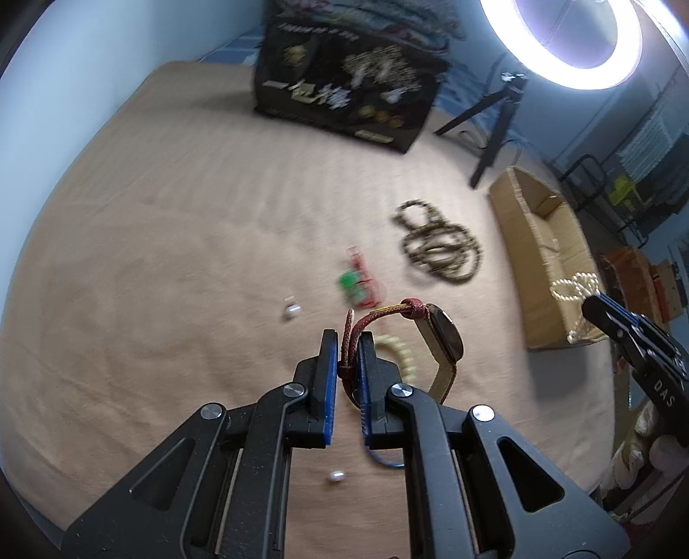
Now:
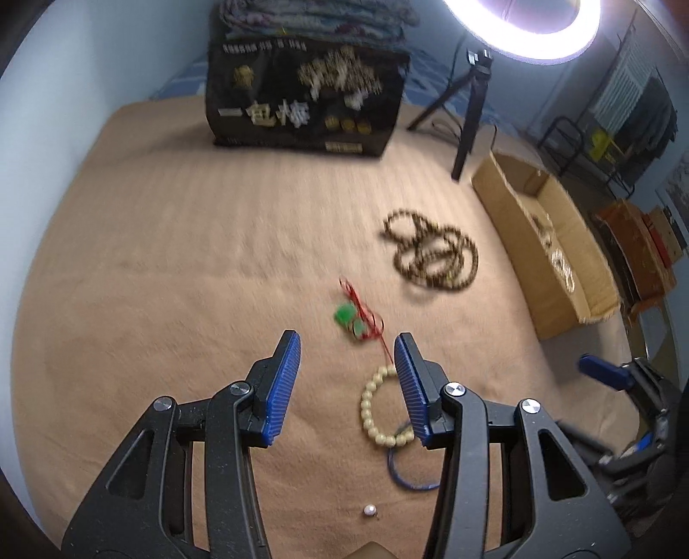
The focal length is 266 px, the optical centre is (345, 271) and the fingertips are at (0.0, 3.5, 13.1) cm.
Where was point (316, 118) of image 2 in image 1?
[353, 105]
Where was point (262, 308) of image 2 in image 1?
[273, 260]
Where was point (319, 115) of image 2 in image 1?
[356, 103]
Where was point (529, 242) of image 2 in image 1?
[531, 255]
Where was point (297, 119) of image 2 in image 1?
[335, 102]
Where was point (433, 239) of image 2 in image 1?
[442, 233]
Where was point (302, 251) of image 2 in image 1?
[320, 218]
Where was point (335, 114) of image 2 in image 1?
[371, 104]
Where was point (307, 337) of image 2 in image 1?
[309, 294]
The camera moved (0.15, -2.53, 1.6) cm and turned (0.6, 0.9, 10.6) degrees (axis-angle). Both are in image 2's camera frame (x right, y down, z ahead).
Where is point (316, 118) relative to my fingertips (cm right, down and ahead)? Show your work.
Match in image 1: (353, 105)
Lens distortion: too large to triangulate
Depth ≈ 28.0 cm
Right of the camera ≈ -3.5 cm
Down from the camera ≈ -18.3 cm
From the fingertips = (right, down, depth) − fingertips = (-3.5, -18.3, 28.0) − (0.0, 3.5, 13.1) = (-3.5, -21.8, 14.9) cm
Would the fingertips close on that exact spot? no
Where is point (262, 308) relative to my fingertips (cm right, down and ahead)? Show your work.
Match in image 1: (273, 260)
Lens distortion: too large to triangulate
Depth ≈ 20.4 cm
Right of the camera ≈ -6.7 cm
Down from the camera ≈ 3.0 cm
From the fingertips = (right, down, depth) − fingertips = (-6.7, 3.0, 20.4) − (0.0, 3.5, 13.1) = (-6.7, -0.5, 7.3) cm
Would the fingertips close on that exact spot? no
